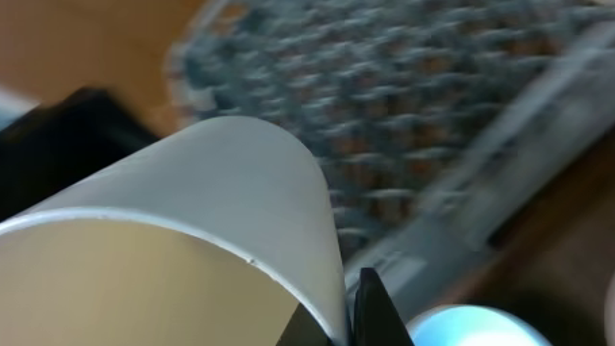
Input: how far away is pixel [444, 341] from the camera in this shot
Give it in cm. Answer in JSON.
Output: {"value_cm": 31.8}
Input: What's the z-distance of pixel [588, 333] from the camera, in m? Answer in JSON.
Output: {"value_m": 0.271}
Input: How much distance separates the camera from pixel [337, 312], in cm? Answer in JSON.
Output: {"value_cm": 7.3}
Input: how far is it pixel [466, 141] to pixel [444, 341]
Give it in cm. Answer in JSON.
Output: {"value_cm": 16.3}
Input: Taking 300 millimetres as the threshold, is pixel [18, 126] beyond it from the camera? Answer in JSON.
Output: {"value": false}
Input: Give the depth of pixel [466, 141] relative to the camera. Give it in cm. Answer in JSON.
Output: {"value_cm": 37.0}
